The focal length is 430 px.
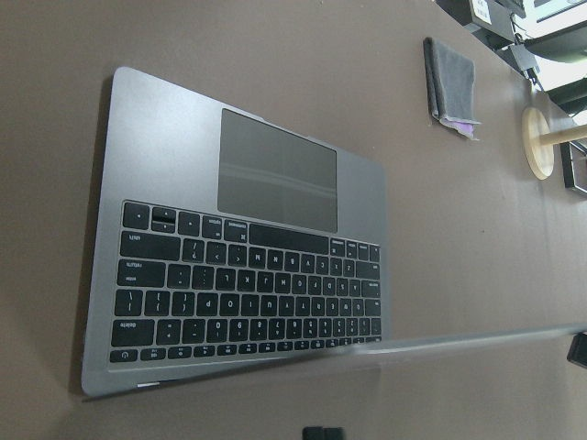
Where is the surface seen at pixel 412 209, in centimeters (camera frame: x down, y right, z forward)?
(-1.6, 14.7, 53.1)

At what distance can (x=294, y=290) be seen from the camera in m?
0.368

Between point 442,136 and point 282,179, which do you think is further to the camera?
point 442,136

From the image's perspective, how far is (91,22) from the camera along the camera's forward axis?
287mm

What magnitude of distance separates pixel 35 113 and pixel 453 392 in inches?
21.10

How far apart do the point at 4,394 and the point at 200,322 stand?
0.393 feet

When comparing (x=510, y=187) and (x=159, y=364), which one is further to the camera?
(x=510, y=187)

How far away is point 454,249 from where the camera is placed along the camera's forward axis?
591mm

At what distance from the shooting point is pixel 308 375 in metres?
0.379

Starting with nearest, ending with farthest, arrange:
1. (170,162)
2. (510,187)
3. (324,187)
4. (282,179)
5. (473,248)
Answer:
(170,162)
(282,179)
(324,187)
(473,248)
(510,187)

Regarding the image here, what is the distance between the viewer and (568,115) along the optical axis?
1.087 metres

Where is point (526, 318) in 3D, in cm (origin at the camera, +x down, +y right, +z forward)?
(16.4, 39.7, 72.9)

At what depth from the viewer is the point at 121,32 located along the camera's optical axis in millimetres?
301

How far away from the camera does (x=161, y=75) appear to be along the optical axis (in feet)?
1.046

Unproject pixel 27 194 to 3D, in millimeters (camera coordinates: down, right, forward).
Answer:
(-16, -156, 249)

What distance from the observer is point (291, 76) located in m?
0.414

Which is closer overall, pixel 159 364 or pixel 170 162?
pixel 159 364

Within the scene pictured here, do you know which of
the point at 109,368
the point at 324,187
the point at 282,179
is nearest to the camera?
the point at 109,368

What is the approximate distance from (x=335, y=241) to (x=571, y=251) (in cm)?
80.1

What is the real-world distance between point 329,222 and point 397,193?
0.460ft

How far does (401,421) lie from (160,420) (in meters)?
0.282

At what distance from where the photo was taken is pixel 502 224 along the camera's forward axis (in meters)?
0.712

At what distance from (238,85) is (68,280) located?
0.684 feet
